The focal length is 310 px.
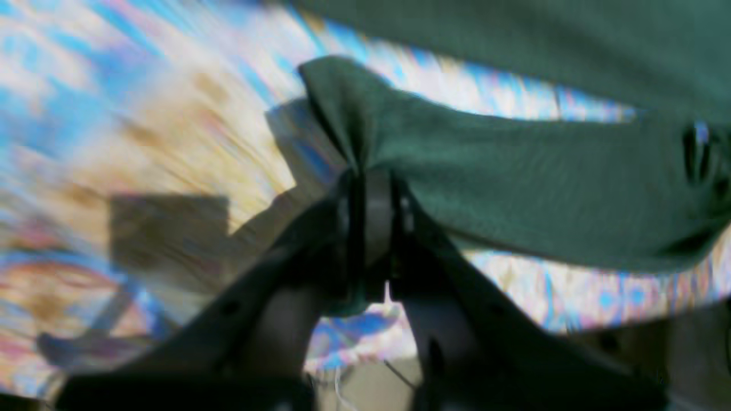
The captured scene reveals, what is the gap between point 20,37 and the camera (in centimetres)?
10.7

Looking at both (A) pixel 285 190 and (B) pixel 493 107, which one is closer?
(A) pixel 285 190

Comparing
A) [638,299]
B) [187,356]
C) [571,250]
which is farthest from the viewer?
[638,299]

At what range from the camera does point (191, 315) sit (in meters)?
0.140

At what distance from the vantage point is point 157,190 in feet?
0.422

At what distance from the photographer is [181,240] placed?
0.134 meters

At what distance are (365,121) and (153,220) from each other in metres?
0.099

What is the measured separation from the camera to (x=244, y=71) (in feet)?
0.432

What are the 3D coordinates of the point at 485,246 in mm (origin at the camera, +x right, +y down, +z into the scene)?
(67, 22, 182)

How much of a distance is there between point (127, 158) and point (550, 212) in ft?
0.743

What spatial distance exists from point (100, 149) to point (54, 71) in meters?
0.030

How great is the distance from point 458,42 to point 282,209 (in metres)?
0.131

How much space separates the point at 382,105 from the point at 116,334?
156 mm

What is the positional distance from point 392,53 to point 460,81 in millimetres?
40

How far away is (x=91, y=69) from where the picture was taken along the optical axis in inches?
4.55

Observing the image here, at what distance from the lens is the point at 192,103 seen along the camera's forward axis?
12.7cm

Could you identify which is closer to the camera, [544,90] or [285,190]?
[285,190]

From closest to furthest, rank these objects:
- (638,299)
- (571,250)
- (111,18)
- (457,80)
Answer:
(111,18) → (457,80) → (571,250) → (638,299)

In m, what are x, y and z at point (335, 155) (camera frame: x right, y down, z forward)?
(-0.018, -0.026, 0.152)

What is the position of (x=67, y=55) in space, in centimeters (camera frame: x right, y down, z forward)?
(-11.3, -5.7, 11.3)

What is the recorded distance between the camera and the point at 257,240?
0.145 meters

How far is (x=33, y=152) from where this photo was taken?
11.3 centimetres

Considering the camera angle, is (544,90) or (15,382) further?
(544,90)
